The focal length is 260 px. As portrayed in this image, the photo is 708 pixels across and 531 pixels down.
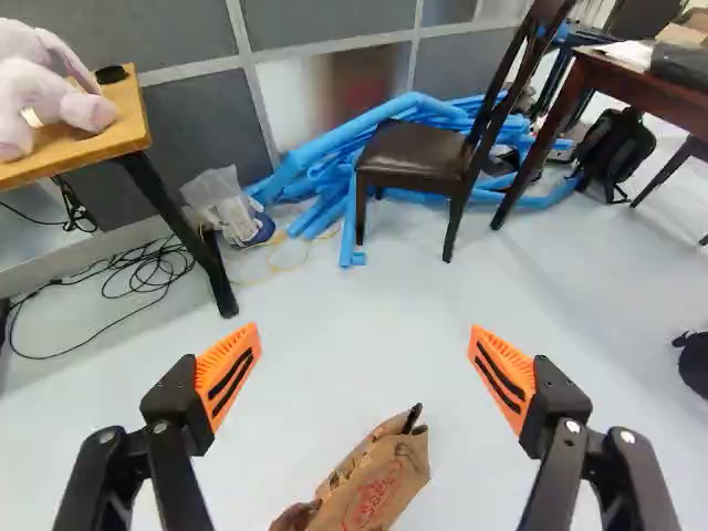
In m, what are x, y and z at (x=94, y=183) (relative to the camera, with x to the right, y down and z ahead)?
(-1.064, -0.371, 1.026)

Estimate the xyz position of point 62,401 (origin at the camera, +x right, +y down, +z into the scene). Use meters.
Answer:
(-1.037, 0.432, 0.876)

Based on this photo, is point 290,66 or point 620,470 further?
point 290,66

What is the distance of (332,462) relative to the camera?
788 mm

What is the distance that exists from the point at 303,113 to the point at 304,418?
4.259ft

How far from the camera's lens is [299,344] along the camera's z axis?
101.1 centimetres

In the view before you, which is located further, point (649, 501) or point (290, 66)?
point (290, 66)

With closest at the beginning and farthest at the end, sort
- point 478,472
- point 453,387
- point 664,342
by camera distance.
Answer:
point 478,472
point 453,387
point 664,342

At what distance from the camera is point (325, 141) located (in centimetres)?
106.2

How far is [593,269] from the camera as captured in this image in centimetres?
124.9

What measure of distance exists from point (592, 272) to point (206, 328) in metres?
1.738

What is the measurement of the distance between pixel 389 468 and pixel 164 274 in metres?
1.220

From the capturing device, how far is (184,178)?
3.812 ft

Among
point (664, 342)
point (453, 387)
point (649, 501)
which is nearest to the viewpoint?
point (649, 501)

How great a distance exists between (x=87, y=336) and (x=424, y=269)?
1410 mm

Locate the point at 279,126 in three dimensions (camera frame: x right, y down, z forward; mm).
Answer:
(-387, -697, 1225)

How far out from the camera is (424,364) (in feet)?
3.175

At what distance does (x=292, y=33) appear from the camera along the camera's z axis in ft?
3.321

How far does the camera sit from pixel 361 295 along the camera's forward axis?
1141 mm

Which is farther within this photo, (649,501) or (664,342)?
(664,342)

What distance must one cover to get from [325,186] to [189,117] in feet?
2.053

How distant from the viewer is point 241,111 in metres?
1.101

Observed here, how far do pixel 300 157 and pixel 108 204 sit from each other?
0.852m
